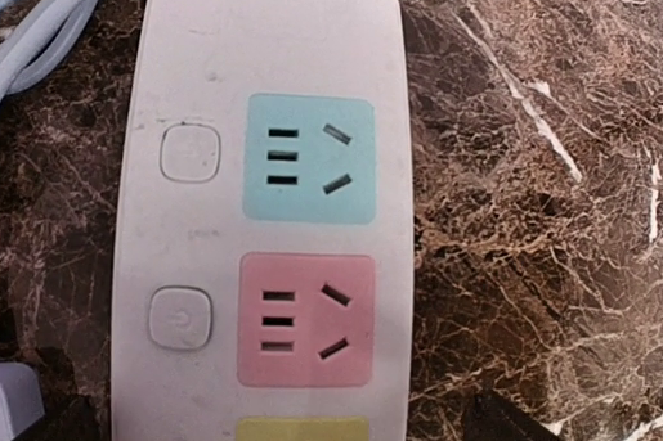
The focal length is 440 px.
Is the white power strip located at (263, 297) offset from the gripper's forward axis by more than 0.045 meters? Yes or no?
Answer:
No
Does moving the gripper forward 0.01 meters result in the fingertips passing the white power strip? Yes or no?
Answer:
No
